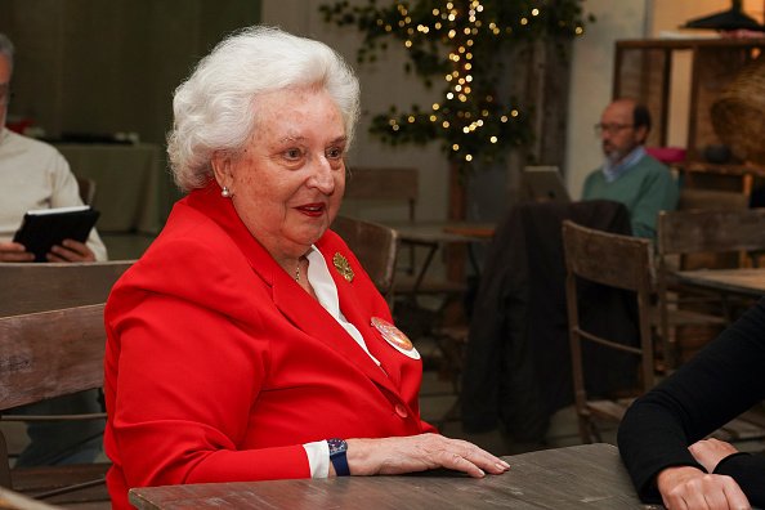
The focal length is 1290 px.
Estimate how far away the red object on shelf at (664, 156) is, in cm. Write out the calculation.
Edge pixels: (647, 153), (686, 153)
Actual span ≈ 22.8 cm
Apparent span = 686 - 647 = 39 px
Distance = focal length * actual span / apparent span = 1290 * 22.8 / 39 = 754.2 cm
